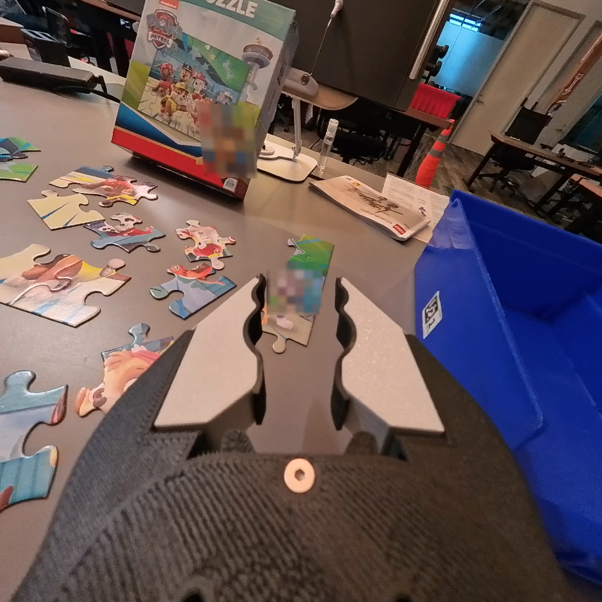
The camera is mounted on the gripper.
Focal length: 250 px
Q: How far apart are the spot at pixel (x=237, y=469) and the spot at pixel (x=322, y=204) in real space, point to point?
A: 41.7 cm
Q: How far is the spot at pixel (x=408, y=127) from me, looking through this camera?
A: 151.7 cm
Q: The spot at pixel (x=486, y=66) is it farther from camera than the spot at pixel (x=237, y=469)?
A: yes
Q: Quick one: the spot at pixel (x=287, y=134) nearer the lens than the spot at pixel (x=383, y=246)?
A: no
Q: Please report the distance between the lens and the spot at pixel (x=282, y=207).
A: 37.9 cm
